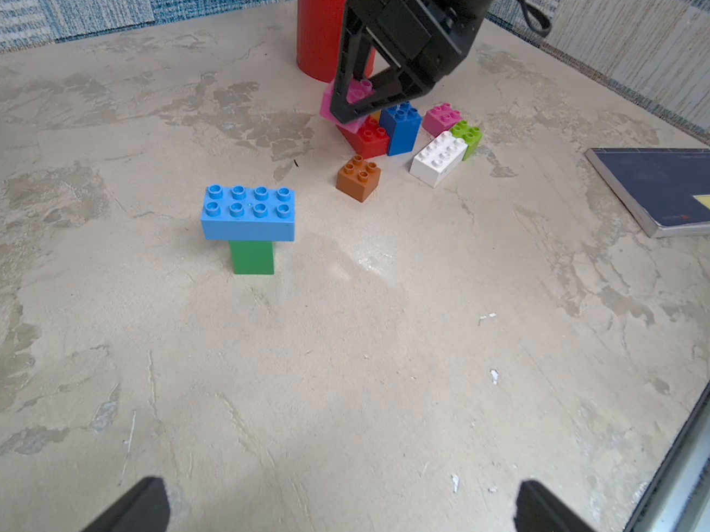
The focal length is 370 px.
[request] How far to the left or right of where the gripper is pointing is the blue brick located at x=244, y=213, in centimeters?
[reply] Left by 7.0 centimeters
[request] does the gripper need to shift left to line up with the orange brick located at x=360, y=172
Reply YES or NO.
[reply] NO
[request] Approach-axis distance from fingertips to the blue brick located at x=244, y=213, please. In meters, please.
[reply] 0.183 meters
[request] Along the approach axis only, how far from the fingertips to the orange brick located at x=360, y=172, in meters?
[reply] 0.289 meters
